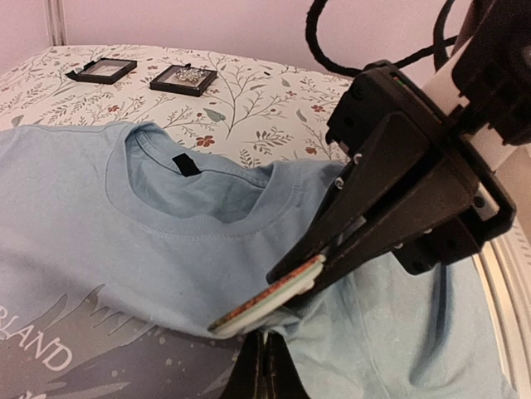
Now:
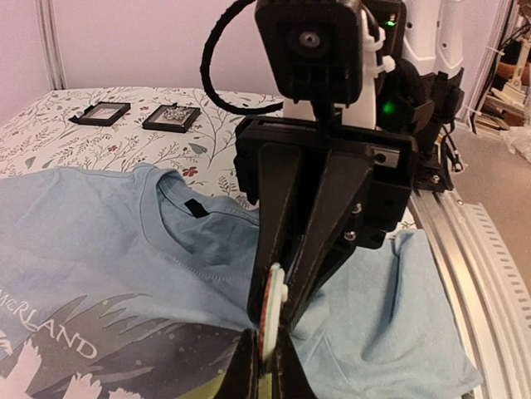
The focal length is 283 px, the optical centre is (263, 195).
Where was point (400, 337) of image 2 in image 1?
[450, 358]
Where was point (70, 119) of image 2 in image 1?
[67, 74]
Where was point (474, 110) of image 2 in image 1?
hidden
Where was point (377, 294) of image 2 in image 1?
[424, 305]
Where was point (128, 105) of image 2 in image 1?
[134, 63]
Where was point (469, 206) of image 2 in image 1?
hidden
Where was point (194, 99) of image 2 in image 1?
[209, 62]
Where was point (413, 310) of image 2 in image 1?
[463, 326]
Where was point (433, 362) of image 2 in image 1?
[478, 385]
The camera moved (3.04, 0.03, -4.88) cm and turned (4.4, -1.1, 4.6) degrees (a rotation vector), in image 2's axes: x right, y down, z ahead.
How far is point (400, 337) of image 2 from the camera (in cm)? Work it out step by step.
Same point in image 1: (450, 358)
Lens distortion: too large to triangulate
Depth by eye: about 16.9 cm
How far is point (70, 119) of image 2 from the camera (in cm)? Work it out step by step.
Same point in image 1: (67, 74)
Lens distortion: too large to triangulate
Depth by eye: about 39.1 cm
